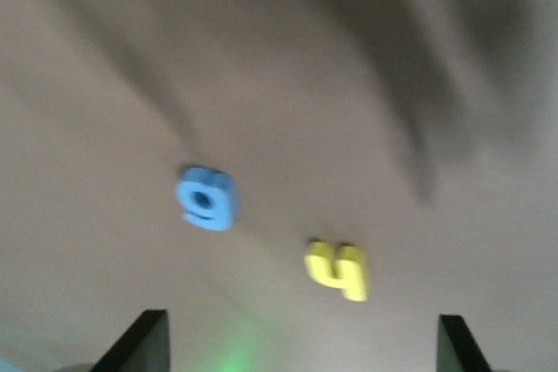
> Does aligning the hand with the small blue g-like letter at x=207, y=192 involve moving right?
Nope
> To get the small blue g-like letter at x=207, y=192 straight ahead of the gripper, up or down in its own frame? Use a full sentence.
For pointing at the small blue g-like letter at x=207, y=192, the required vertical shift in the tool frame is up.
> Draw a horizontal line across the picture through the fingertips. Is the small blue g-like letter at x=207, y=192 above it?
Yep.
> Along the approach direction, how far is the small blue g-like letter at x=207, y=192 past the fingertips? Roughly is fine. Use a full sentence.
The forward offset of the small blue g-like letter at x=207, y=192 from the gripper's fingertips along the approach axis is 4 centimetres.
